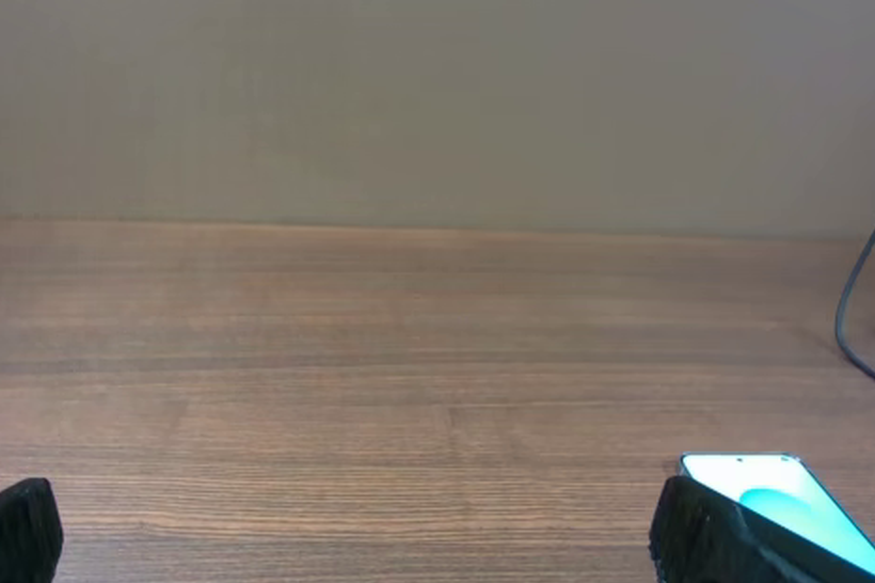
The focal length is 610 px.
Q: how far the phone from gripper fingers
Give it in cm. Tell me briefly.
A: Looks like 33.6 centimeters.
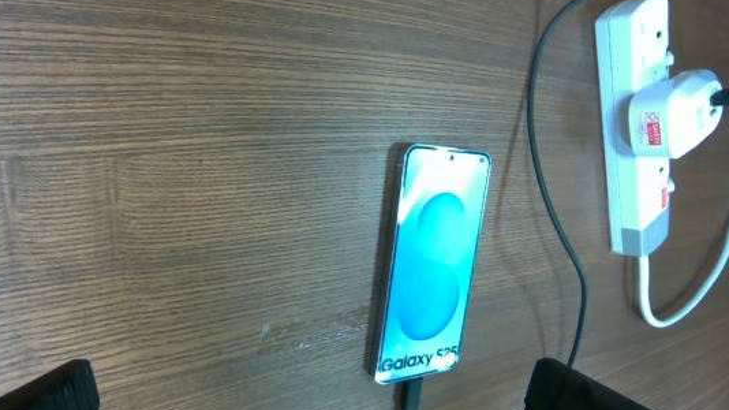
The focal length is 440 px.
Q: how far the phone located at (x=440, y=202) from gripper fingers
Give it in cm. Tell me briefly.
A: Looks like 19.1 centimeters.
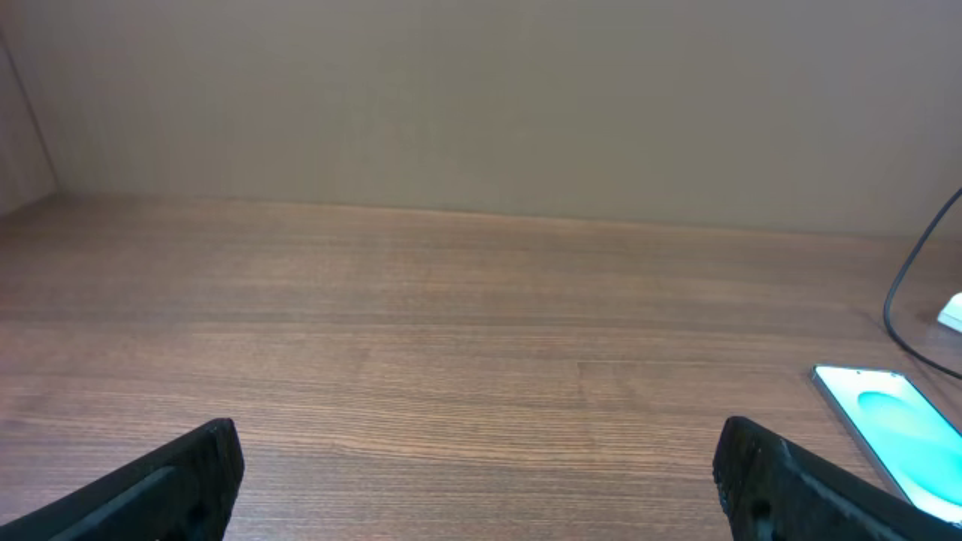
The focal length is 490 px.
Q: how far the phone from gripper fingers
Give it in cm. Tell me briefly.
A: Looks like 37.5 centimeters.
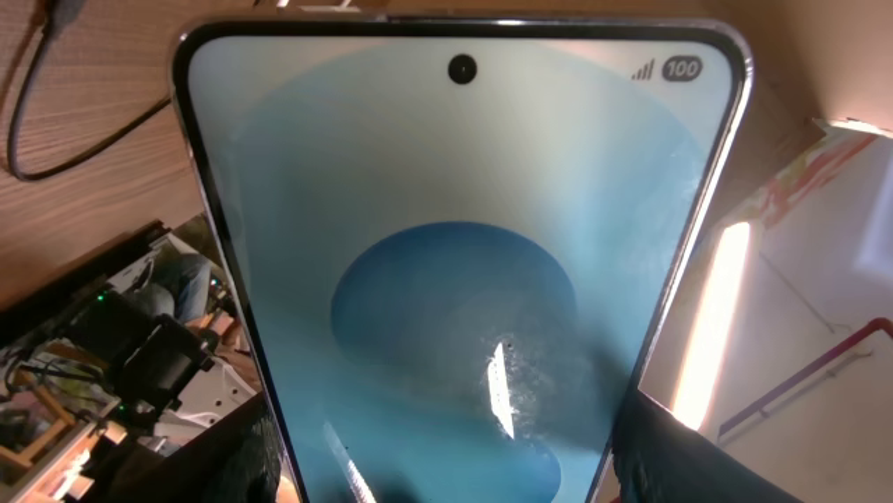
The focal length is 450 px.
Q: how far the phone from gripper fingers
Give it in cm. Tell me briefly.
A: Looks like 5.7 centimeters.
